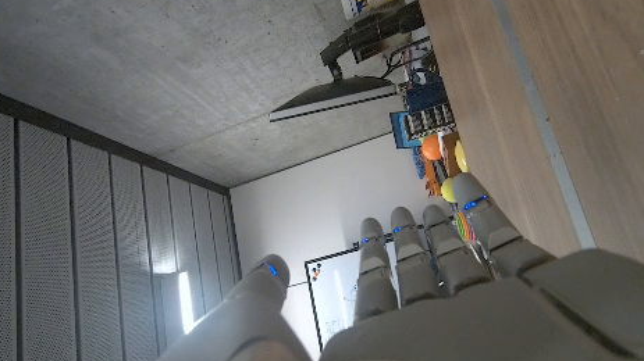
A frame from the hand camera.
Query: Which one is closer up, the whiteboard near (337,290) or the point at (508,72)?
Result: the point at (508,72)
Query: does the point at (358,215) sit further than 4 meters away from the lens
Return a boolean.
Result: false
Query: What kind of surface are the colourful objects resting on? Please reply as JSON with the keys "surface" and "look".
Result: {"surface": "table or desk top", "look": "brown wood grain with a grey strip"}
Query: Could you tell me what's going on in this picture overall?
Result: A grey robotic hand with small blue marks on its fingers reaches into view in a room that appears tilted on its side. Along one edge is a wooden surface with colourful objects and a monitor on an arm. A whiteboard, a white wall, grey perforated panels and bare concrete fill the rest of the view.
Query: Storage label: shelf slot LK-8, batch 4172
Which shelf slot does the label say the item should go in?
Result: The label says it should go in shelf slot LK-8.
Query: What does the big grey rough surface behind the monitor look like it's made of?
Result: Bare concrete
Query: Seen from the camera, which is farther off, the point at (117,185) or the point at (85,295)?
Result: the point at (117,185)
